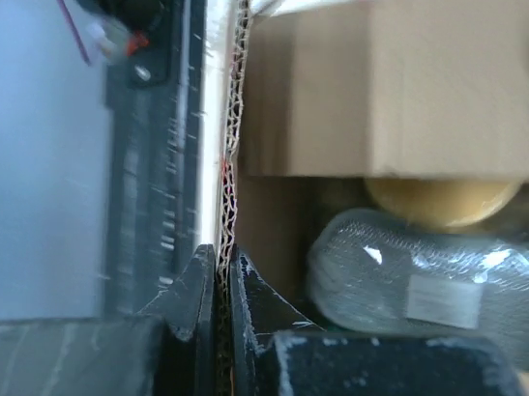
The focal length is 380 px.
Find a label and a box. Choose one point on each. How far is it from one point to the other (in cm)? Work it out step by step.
Label: at (444, 301), depth ≈ 25.0 cm
Box: at (400, 84), depth ≈ 17.6 cm
Difference in the image plane ≈ 13.6 cm
Depth difference = 25.0 − 17.6 = 7.4 cm
Distance = √(difference in the image plane² + depth difference²) = √(13.6² + 7.4²) = 15.5 cm
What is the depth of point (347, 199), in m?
0.303
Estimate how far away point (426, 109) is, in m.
0.171
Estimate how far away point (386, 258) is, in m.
0.271
